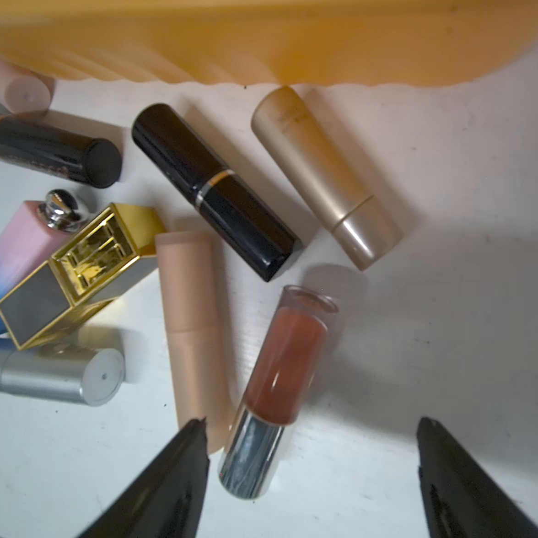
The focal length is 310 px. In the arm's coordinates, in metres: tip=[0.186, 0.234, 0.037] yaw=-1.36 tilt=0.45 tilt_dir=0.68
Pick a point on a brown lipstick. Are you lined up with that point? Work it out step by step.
Brown lipstick: pixel (287, 365)
Spot straight below the gripper: (325, 387)
Gap right in the picture ≈ -0.011 m
Gap up in the picture ≈ 0.016 m
Picture right, in the arm's axes = (cos(yaw), sin(yaw)) = (cos(-1.36), sin(-1.36)) = (0.209, -0.978)
Picture up, in the arm's axes = (-sin(yaw), cos(yaw)) = (0.978, 0.209)
Move = gap right × picture right + gap up × picture up = -0.011 × (0.209, -0.978) + 0.016 × (0.978, 0.209) = (0.013, 0.014) m
New position = tip + move = (0.186, 0.234) + (0.013, 0.014) = (0.199, 0.248) m
Length of the move = √(0.013² + 0.014²) = 0.019 m
Lined up (within 0.02 m)? 0.019 < 0.02, so yes
